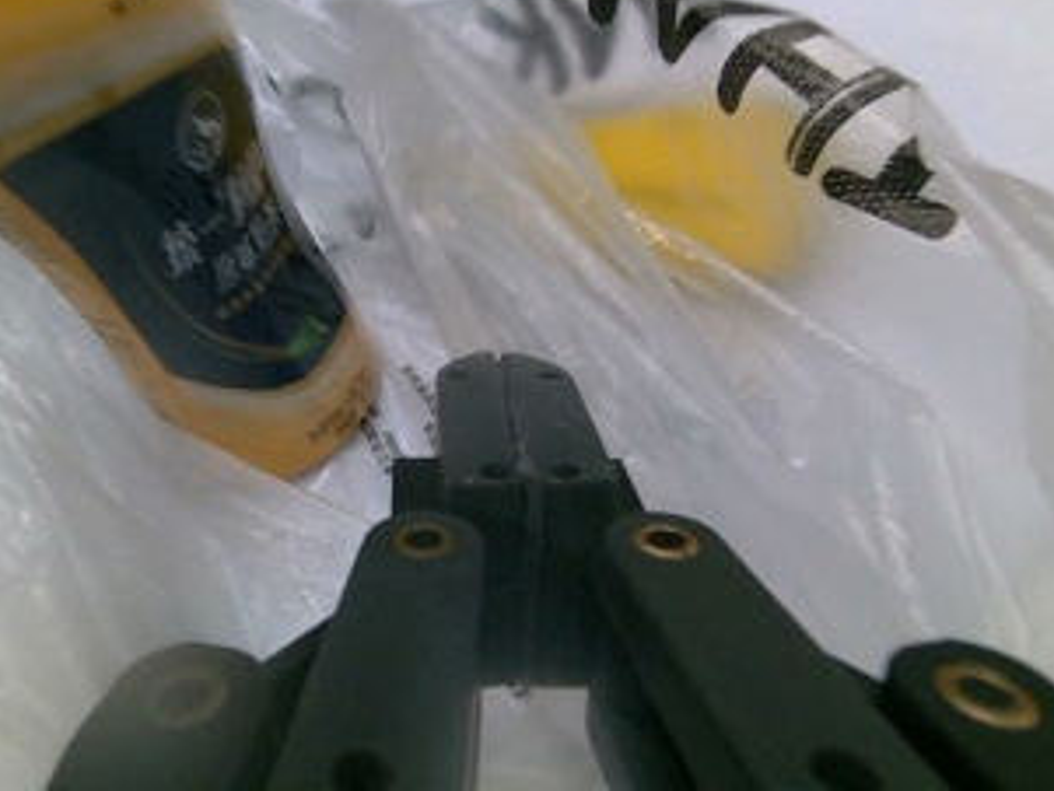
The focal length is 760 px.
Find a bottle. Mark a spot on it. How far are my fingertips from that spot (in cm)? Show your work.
Where the fingertips would meet: pixel (489, 414), depth ≈ 11.2 cm
Bottle: pixel (162, 215), depth ≈ 12.8 cm
Forward = object depth − fingertip depth = 12.8 − 11.2 = 1.6 cm
Right of the fingertips ≈ -5.4 cm
Down from the fingertips ≈ -3.3 cm
Total distance = √(forward² + right² + down²) = √(1.6² + (-5.4)² + (-3.3)²) = 6.5 cm
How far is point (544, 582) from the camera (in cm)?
7.9
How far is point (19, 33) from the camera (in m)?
0.101
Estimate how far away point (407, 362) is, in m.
0.202
